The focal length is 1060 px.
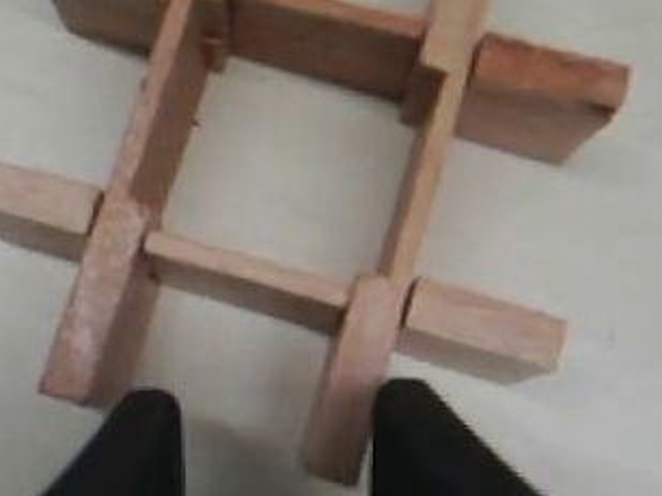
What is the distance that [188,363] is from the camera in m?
0.15

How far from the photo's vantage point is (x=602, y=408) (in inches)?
5.91

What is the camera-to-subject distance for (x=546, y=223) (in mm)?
154

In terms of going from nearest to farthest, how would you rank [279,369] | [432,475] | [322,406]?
[432,475], [322,406], [279,369]

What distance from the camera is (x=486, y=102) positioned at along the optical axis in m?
0.14

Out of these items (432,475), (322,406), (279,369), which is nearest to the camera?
(432,475)

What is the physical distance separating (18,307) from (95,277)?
26 millimetres

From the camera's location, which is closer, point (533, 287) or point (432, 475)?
point (432, 475)

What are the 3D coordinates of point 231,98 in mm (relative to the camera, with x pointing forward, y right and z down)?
(153, -14, -22)

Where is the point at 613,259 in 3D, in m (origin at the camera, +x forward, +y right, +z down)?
(0.154, 0.039, 0.002)

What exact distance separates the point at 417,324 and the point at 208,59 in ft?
0.16

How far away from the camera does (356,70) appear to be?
146mm

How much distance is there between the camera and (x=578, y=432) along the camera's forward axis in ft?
0.49

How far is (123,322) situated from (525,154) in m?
0.06

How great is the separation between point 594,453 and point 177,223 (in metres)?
0.07

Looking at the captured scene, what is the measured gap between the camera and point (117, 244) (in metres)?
0.12

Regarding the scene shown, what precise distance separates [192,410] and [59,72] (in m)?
0.05

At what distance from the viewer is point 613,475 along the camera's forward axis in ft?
0.49

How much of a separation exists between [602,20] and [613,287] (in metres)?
0.04

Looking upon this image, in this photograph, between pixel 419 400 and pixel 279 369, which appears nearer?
pixel 419 400

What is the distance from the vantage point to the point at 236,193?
0.15m

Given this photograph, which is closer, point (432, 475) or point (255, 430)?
point (432, 475)

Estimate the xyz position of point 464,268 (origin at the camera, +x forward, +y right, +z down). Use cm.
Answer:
(15.1, 1.9, 0.3)
